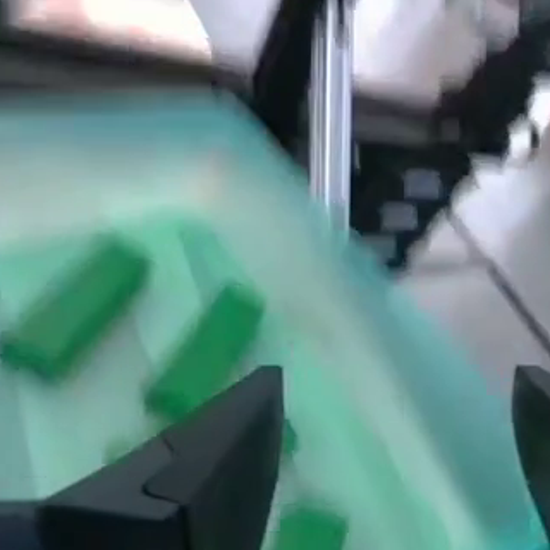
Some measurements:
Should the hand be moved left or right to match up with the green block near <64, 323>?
Left, judging by the image.
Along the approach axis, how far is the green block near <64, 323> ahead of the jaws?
Estimated 11.8 centimeters.
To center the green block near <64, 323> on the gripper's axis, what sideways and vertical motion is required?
The gripper should go 13.1 centimeters to the left and 3.5 centimeters down.
